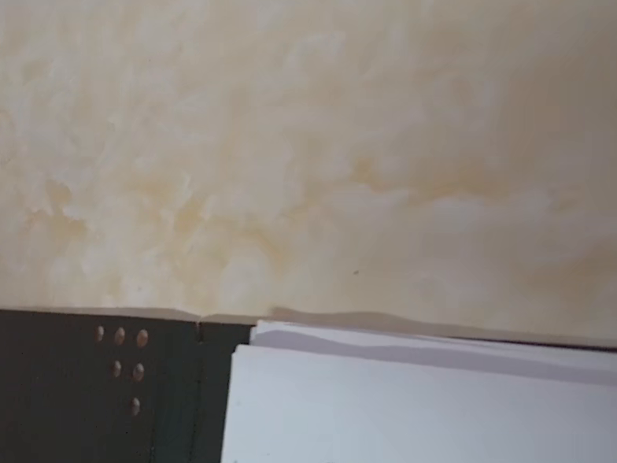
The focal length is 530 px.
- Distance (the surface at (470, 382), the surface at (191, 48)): 0.19 metres.
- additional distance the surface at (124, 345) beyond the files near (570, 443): 0.07 metres.
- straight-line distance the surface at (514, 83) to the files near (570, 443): 0.11 metres.
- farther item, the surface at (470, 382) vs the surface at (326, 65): The surface at (326, 65).
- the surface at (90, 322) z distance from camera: 0.25 metres.
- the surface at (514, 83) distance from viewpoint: 0.20 metres.
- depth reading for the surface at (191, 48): 0.27 metres.
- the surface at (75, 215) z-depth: 0.28 metres.
